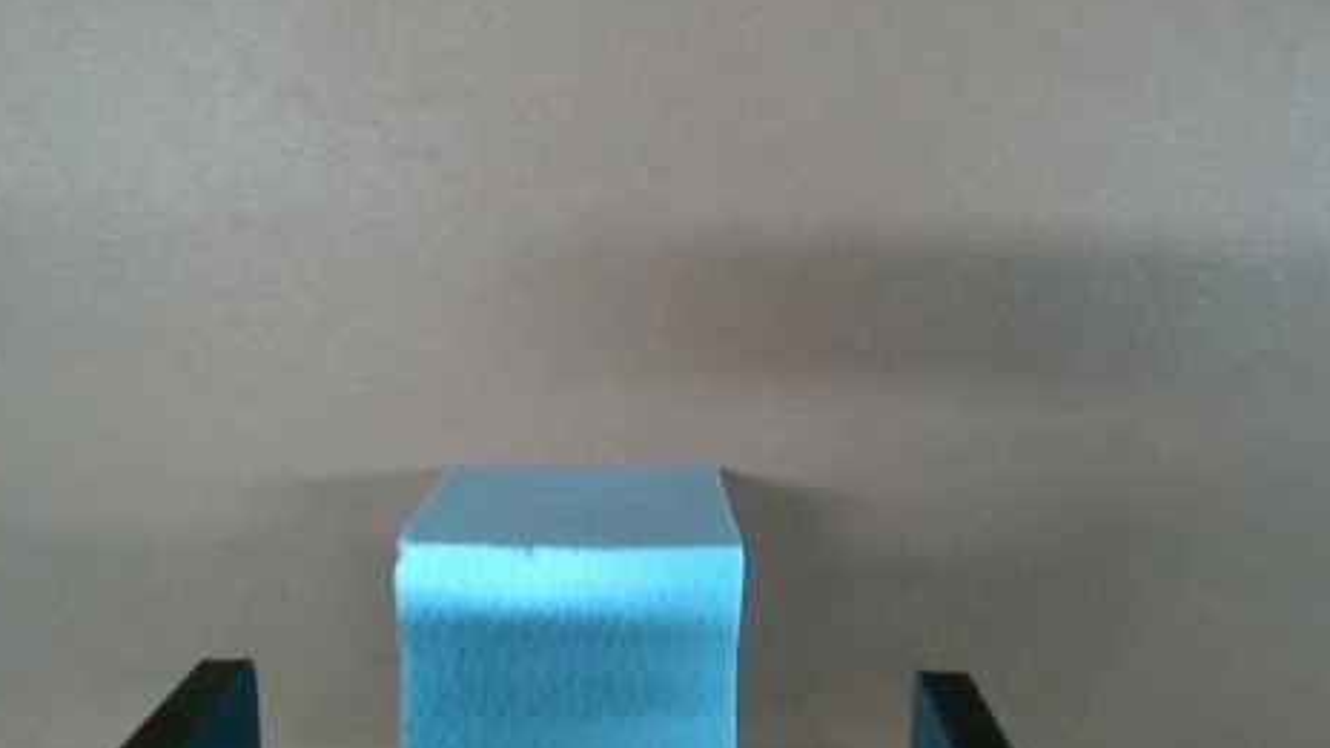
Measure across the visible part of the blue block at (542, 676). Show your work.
Actual size ≈ 5.4 cm
Edge pixels: (402, 676), (735, 676)
Size in the image = 735 - 402 = 333 px
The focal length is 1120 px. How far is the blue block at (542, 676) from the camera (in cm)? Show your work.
Depth = focal length · actual size / size in the image = 1120 · 5.4 / 333 = 18.2 cm
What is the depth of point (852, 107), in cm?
23.7
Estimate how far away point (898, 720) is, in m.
0.25
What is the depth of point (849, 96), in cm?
23.7
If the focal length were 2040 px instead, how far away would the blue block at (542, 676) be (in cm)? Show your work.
Depth = focal length · actual size / size in the image = 2040 · 5.4 / 333 = 33.1 cm
